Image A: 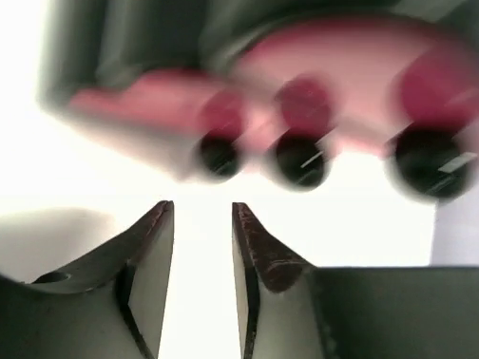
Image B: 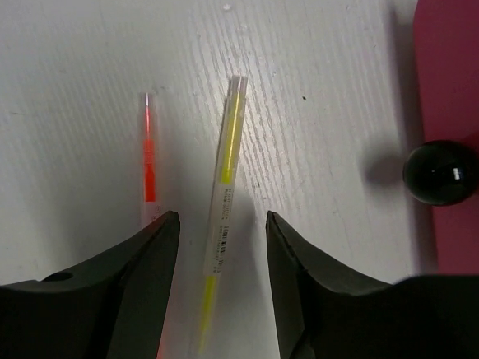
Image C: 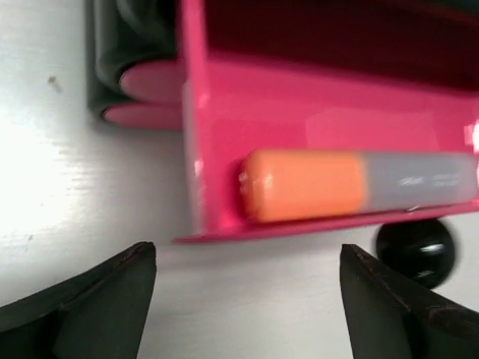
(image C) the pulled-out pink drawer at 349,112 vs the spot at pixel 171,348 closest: The pulled-out pink drawer at 349,112
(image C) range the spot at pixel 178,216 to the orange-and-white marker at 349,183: 15 cm
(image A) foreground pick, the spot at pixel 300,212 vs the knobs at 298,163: The knobs at 298,163
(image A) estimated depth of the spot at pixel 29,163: 18 cm
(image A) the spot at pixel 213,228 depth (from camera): 27 cm
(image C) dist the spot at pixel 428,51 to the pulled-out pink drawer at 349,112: 4 cm
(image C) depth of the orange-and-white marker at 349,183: 14 cm
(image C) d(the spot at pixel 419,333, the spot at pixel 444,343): 1 cm
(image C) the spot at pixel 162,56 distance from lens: 15 cm
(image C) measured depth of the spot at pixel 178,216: 27 cm
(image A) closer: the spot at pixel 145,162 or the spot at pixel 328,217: The spot at pixel 145,162
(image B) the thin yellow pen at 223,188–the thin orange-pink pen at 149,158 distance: 4 cm
